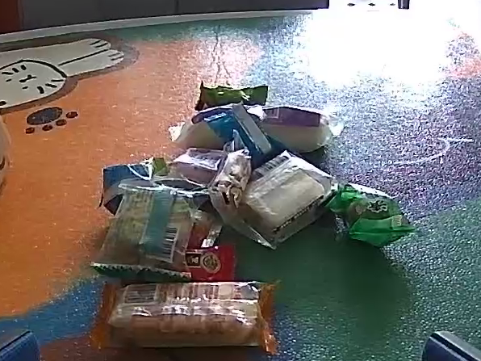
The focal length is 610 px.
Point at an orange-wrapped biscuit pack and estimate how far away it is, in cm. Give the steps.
Position in the image: (186, 316)
Opposite edges: (183, 346), (186, 282)
Span in the image = sqrt((186 - 183)^2 + (346 - 282)^2) = 64 px
Real span ≈ 3.7 cm
Depth = focal length * real span / span in the image = 610 * 3.7 / 64 = 35.3 cm
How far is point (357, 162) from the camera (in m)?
0.46
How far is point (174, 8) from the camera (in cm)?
91.7
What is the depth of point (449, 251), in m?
0.38
